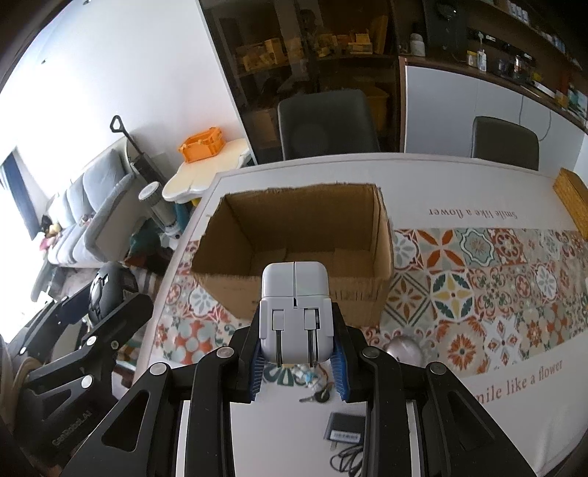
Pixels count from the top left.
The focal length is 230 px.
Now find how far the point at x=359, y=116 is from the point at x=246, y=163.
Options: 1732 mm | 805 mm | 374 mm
805 mm
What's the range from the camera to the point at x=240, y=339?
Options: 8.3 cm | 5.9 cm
8.3 cm
